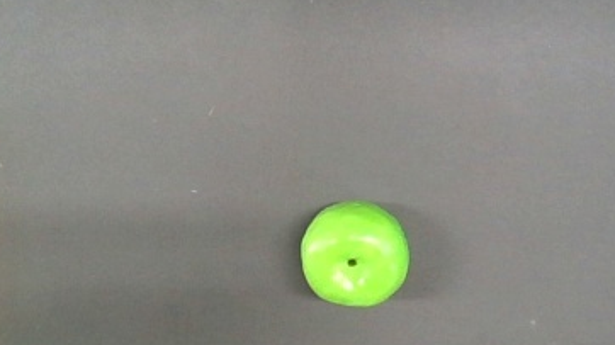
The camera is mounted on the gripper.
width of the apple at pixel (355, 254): 0.076m.
